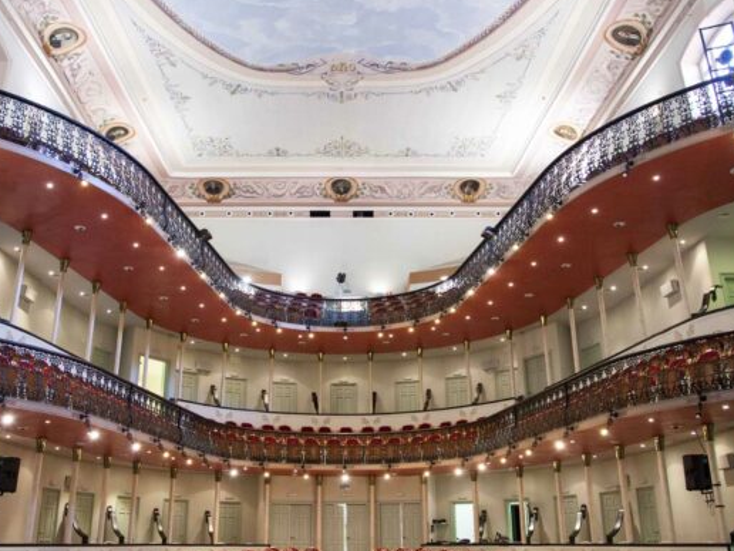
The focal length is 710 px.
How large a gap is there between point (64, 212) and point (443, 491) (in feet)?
53.9

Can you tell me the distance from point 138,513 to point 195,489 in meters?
2.32

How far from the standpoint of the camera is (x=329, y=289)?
28.5 metres

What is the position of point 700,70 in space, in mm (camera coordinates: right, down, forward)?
(8543, -5251, 18339)

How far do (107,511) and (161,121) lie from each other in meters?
13.8

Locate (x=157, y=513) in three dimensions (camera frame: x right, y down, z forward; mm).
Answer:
(-6588, 7454, 22033)

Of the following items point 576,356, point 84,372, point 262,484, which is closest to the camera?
point 84,372

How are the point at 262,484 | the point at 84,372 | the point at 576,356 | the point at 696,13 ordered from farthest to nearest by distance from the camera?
1. the point at 262,484
2. the point at 576,356
3. the point at 696,13
4. the point at 84,372

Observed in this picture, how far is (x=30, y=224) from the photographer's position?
15.6 meters

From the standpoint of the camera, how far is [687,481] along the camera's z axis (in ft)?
44.5

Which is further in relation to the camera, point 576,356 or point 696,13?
point 576,356

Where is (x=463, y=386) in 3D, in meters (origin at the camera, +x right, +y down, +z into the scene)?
(3.69, 4.27, 27.30)

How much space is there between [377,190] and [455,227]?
11.7 ft

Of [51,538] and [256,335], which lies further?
[256,335]

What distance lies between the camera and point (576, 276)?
19552 mm

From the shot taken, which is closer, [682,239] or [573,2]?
[682,239]

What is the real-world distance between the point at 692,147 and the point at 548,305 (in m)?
9.83

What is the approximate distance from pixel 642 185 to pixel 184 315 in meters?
14.6

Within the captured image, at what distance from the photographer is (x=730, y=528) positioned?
49.4 feet

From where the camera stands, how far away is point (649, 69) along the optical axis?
20295mm

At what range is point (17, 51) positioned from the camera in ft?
60.7

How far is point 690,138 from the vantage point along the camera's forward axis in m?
12.7

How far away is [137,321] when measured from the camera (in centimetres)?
2340
